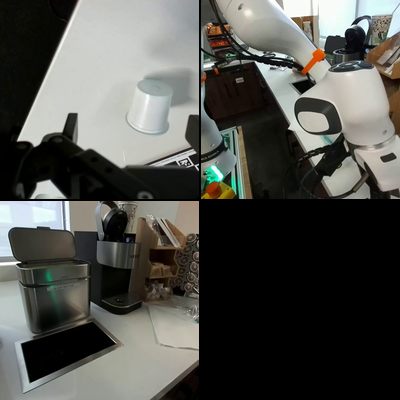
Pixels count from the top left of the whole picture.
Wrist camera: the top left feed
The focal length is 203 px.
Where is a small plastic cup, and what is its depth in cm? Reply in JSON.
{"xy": [149, 112], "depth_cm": 20.5}
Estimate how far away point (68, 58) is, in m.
0.212
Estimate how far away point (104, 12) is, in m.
0.180
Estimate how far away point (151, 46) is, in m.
0.201
